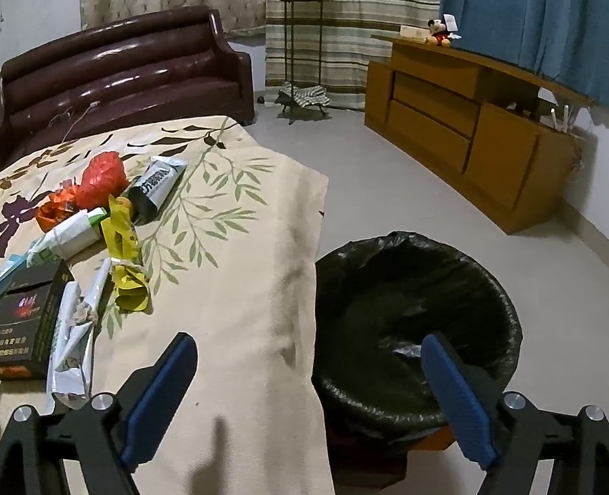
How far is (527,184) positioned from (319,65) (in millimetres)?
1739

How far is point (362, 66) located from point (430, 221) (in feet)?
5.04

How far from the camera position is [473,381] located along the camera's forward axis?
75 millimetres

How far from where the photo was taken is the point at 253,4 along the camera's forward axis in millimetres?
2008

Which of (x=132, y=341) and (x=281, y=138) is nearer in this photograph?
(x=132, y=341)

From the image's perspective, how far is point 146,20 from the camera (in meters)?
1.70

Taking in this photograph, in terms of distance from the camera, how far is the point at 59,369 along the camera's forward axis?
11.7 cm

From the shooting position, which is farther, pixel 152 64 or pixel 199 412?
pixel 152 64

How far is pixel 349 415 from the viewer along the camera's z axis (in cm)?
23.8

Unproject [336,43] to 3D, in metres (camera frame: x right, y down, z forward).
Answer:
(0.238, -1.542, 2.024)

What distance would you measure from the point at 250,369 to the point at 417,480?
2.040 ft

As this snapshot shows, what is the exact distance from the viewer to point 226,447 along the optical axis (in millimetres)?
118

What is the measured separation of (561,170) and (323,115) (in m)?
1.73

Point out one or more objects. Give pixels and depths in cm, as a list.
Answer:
- wooden cabinet (479, 128): 116.3 cm
- black liner (412, 322): 39.1 cm
- dark brown sofa (121, 77): 176.9 cm
- plant stand (302, 25): 192.5 cm

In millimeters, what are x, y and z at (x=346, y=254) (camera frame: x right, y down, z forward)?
(52, 8, 389)

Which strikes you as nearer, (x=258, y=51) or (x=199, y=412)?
(x=199, y=412)

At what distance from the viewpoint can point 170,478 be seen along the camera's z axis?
10.1 cm

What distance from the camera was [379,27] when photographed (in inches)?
73.51
